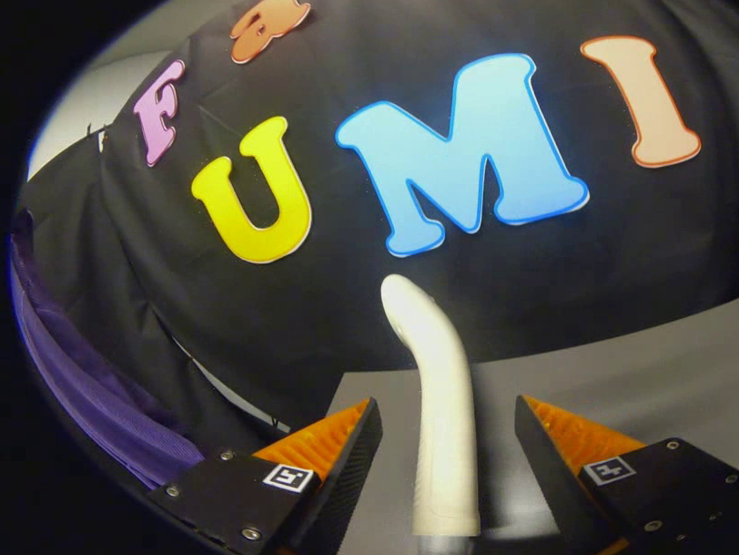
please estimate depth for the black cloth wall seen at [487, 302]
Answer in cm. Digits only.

51.0

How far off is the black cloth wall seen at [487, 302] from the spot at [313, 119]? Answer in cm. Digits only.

50.5

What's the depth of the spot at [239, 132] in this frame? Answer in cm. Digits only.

53.9

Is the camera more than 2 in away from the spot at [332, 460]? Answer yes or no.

Yes.

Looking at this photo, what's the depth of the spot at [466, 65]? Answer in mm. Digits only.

331

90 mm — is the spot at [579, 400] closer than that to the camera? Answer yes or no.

No.

